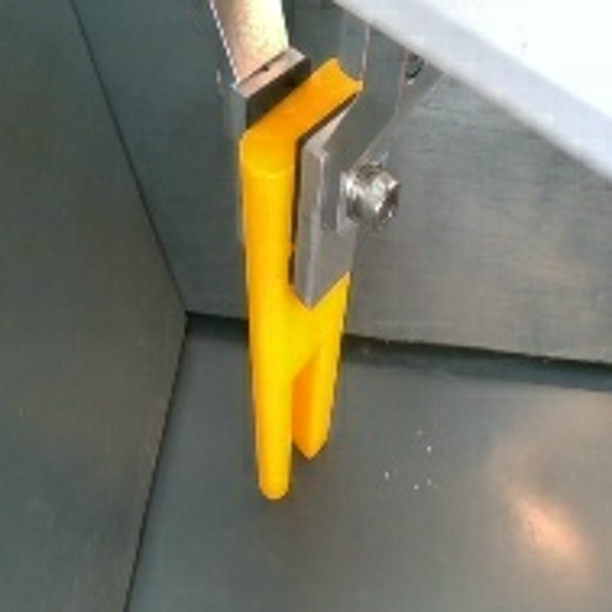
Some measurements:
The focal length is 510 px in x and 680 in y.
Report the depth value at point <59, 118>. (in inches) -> Approximately 9.5in.
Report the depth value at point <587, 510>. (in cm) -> Approximately 24.3cm.
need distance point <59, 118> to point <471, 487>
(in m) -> Approximately 0.239m.
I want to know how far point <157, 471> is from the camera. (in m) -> Approximately 0.242m.
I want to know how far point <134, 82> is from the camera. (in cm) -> Approximately 26.7cm.
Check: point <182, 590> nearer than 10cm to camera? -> Nope.
